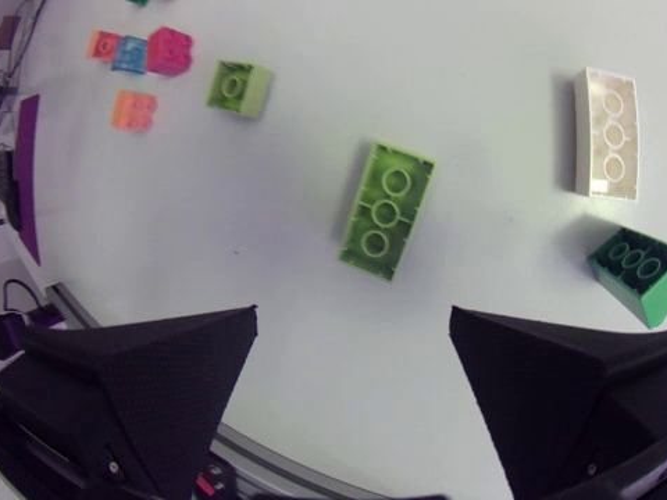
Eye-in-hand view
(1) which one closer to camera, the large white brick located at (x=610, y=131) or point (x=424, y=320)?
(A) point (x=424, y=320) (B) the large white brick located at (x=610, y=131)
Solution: B
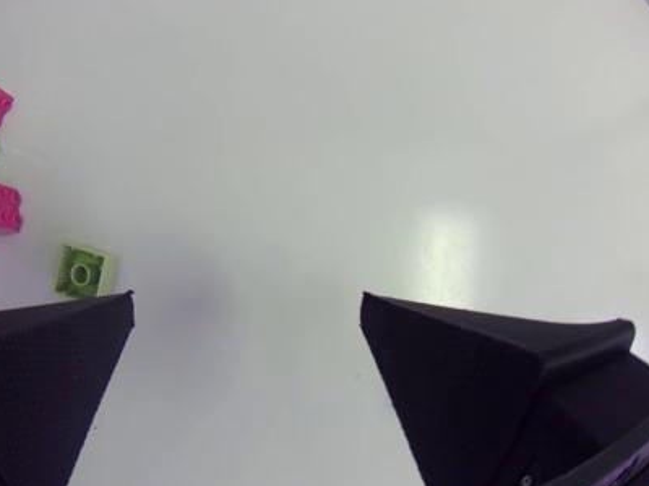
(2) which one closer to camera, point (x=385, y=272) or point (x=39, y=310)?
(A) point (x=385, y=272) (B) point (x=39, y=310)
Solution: B
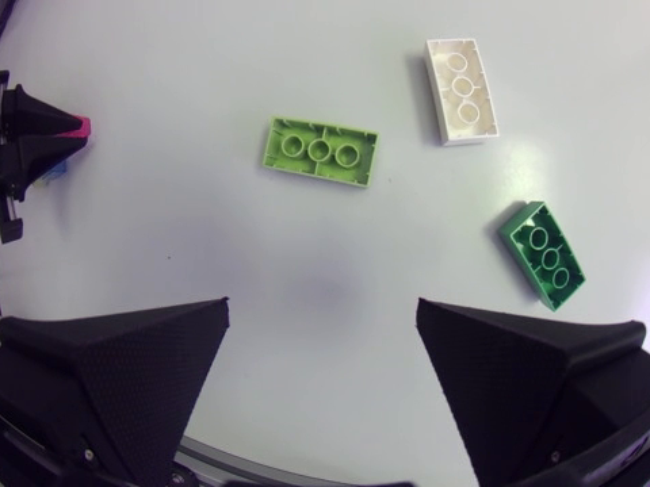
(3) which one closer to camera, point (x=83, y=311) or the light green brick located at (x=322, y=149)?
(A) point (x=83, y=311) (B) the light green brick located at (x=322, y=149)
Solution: B
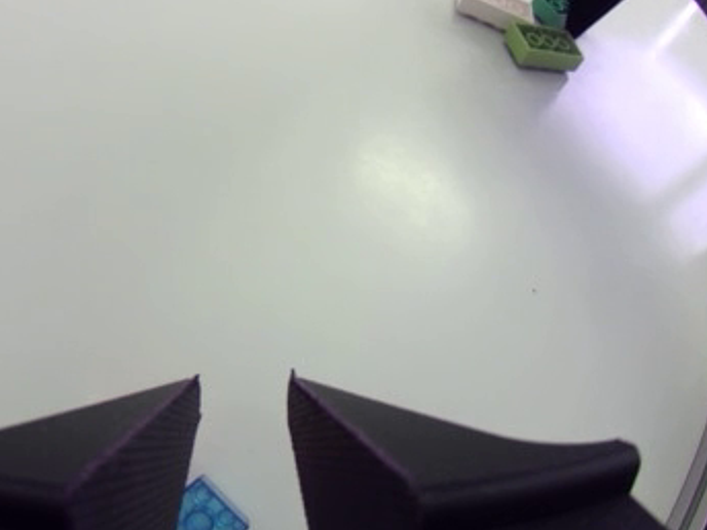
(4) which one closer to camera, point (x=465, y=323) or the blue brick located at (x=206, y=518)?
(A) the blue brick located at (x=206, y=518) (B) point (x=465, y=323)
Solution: A
